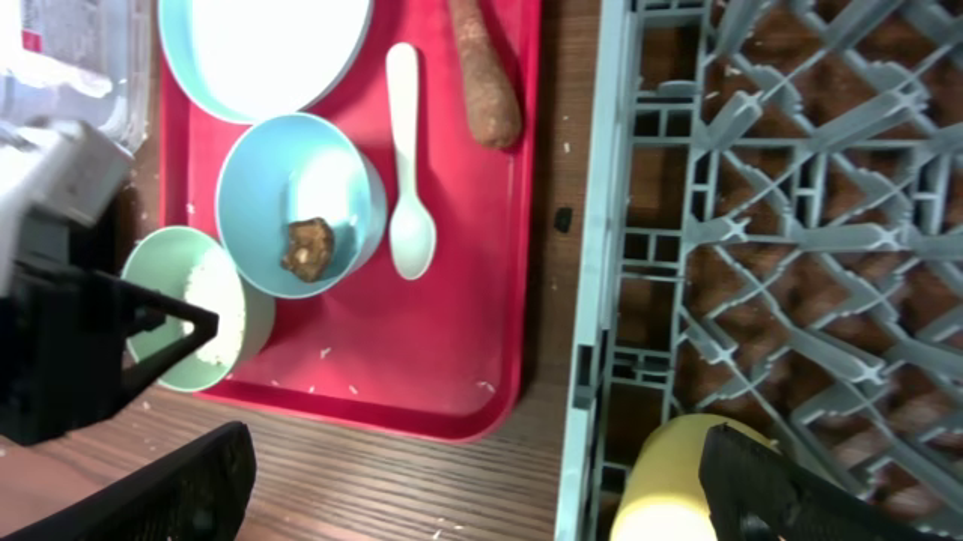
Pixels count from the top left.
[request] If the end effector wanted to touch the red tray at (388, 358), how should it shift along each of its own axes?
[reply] 6.4 centimeters to the left, then 13.2 centimeters down, then 21.9 centimeters forward
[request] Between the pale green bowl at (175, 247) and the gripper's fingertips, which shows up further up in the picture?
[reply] The pale green bowl at (175, 247)
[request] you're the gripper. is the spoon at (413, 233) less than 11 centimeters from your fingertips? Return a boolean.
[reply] False
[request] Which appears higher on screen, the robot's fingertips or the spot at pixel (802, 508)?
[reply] The robot's fingertips
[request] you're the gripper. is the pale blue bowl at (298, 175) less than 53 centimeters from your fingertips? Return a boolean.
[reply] True
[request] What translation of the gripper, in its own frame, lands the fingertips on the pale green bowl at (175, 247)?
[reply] 22.8 centimeters to the left, then 6.4 centimeters down, then 26.4 centimeters forward
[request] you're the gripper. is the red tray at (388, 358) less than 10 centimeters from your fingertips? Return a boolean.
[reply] False
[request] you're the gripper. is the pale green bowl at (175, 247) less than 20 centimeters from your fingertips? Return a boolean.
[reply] False
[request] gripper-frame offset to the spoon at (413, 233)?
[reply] 4.5 centimeters to the left, then 4.5 centimeters down, then 24.1 centimeters forward
